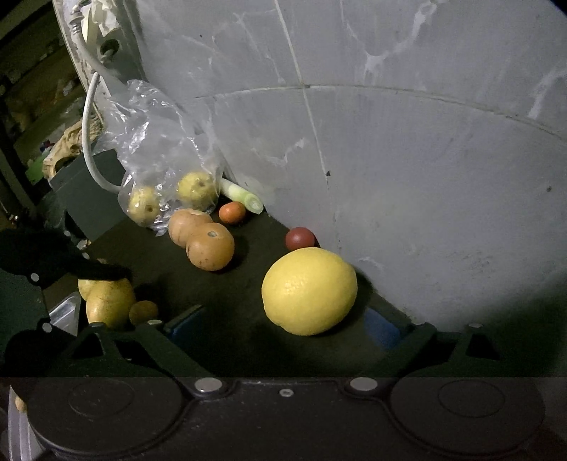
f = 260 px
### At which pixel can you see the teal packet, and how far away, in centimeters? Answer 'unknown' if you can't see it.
unknown

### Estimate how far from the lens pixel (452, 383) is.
The picture puts pixel (452, 383) at a depth of 4.8 cm.

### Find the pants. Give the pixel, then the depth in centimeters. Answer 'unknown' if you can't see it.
unknown

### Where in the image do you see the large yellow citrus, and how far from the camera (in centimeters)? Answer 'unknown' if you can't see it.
(310, 291), 15.4 cm

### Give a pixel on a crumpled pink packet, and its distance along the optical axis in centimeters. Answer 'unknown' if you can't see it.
unknown

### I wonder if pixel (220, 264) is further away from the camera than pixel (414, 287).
Yes

